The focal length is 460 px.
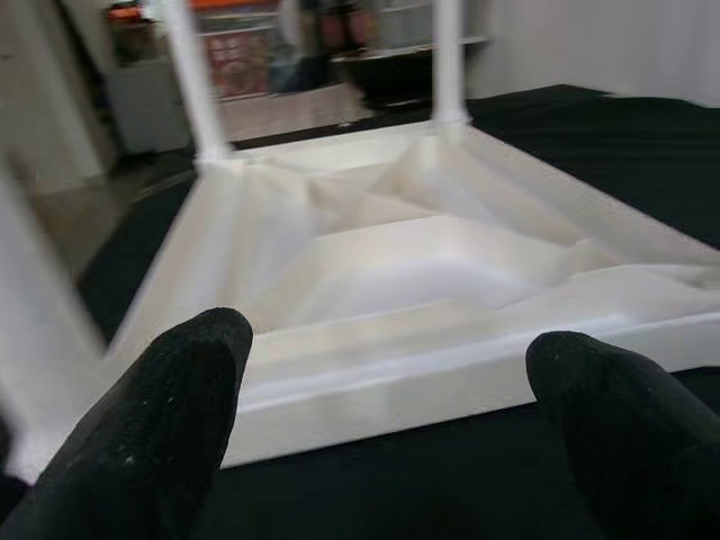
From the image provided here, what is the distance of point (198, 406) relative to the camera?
0.073m

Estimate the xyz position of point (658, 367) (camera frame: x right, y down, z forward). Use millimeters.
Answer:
(48, 16, 75)

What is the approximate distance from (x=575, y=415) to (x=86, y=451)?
80 millimetres

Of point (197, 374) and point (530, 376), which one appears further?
point (530, 376)

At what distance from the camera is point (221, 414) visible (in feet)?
0.271

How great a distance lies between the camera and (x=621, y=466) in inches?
2.92

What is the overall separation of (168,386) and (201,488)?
0.019m

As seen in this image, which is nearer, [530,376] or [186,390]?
[186,390]

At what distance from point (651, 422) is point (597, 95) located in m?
0.957

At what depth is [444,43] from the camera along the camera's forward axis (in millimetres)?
609

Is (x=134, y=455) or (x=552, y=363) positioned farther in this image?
(x=552, y=363)

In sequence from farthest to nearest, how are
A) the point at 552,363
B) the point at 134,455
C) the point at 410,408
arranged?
the point at 410,408
the point at 552,363
the point at 134,455

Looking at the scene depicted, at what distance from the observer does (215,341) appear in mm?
83

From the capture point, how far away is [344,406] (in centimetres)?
22.7

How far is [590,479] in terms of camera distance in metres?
0.081

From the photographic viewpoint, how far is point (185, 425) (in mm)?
68

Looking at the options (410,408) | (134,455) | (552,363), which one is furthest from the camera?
(410,408)

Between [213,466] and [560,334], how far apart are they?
0.242 feet

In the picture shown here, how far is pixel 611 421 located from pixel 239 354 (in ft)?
0.224

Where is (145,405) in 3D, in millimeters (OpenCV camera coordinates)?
(-31, 19, 65)

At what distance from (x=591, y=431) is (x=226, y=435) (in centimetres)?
6.7

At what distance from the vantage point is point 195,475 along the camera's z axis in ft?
0.235

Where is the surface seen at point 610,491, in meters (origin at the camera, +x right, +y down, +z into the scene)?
(0.041, 0.037, 0.077)
